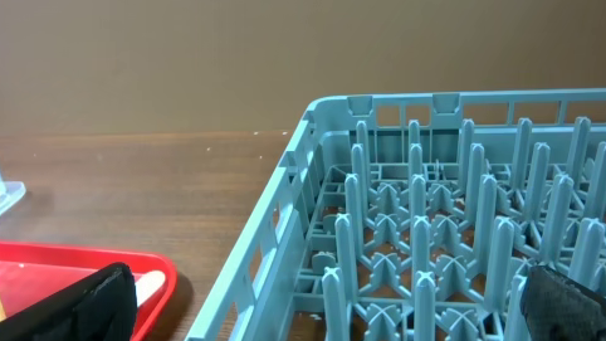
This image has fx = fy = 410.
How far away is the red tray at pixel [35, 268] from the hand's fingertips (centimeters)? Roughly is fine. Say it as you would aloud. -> forty-two centimetres
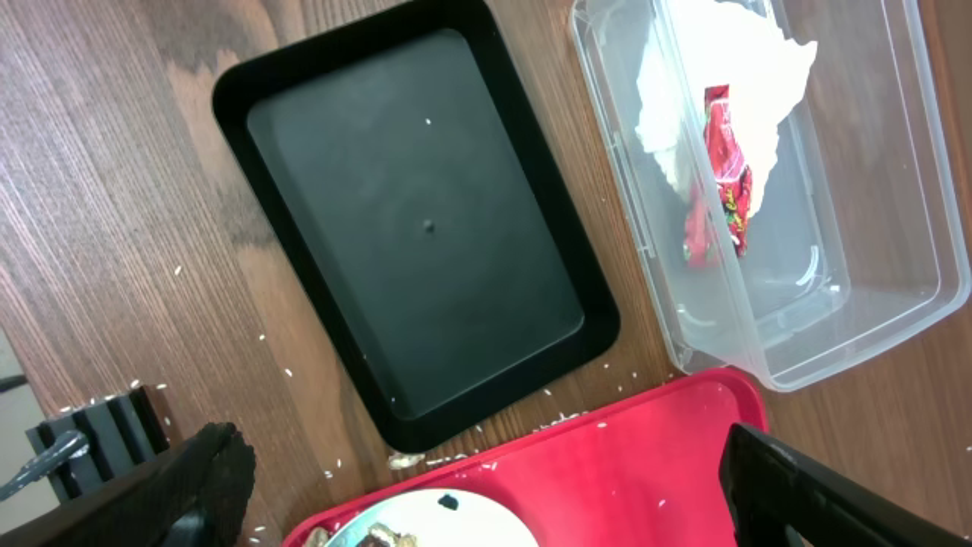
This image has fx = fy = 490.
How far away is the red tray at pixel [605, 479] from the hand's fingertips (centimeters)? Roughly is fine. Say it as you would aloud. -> thirty-five centimetres
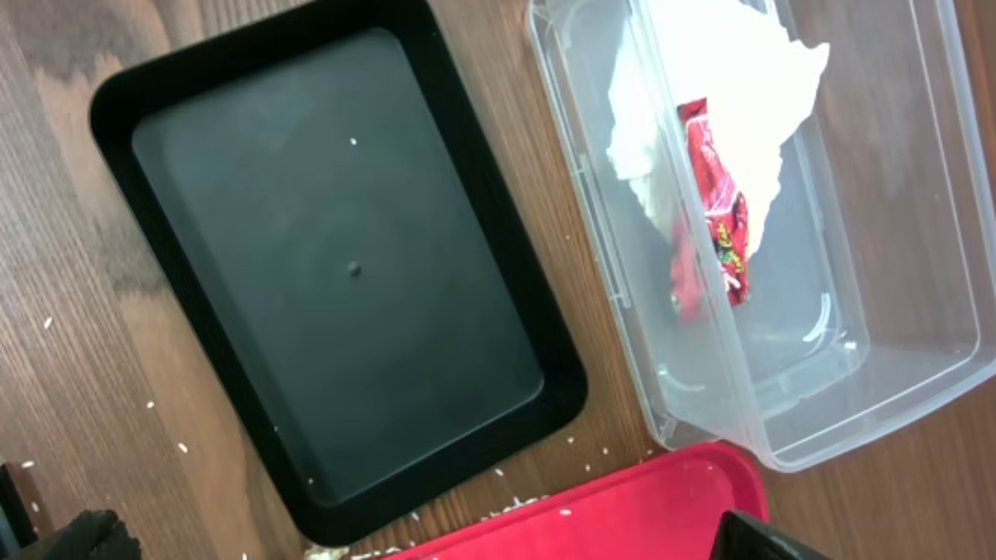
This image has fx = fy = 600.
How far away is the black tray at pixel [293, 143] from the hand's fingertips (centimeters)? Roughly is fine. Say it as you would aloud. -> thirty centimetres
